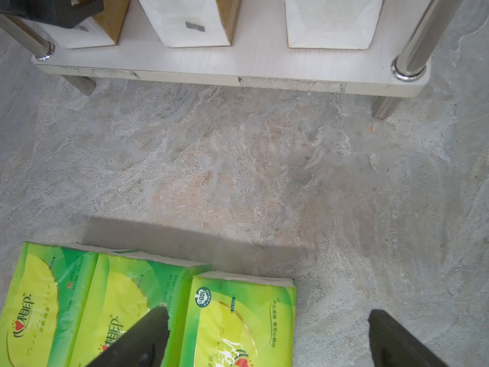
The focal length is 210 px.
Prompt: From the camera, how far is the shiny metal leg at pixel 385,104, in mm? Number only.
Response: 246

Prompt: which way in the cam pic up or down so the jaws face the shiny metal leg at pixel 385,104
Response: up

Prompt: Which way, and how far, should the hand shift sideways to be centered on the shiny metal leg at pixel 385,104, in mm? Number only. Positive means right.
Response: +137

